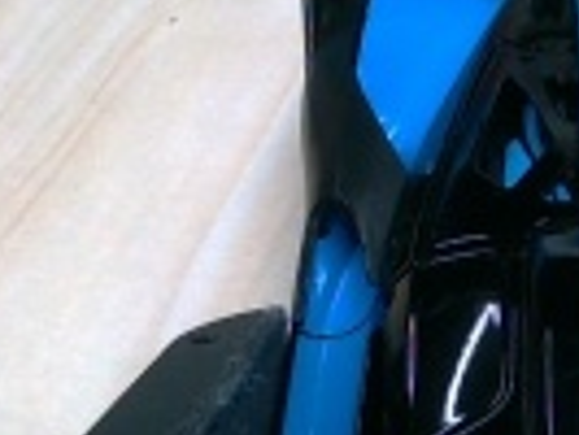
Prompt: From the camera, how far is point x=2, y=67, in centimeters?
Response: 17.0

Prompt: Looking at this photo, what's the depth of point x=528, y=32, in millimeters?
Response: 98

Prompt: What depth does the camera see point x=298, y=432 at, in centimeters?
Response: 8.3

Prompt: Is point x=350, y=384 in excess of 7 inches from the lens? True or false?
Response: False.

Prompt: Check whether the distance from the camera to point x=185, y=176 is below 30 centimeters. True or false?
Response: True.

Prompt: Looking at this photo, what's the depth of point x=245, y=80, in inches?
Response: 6.2

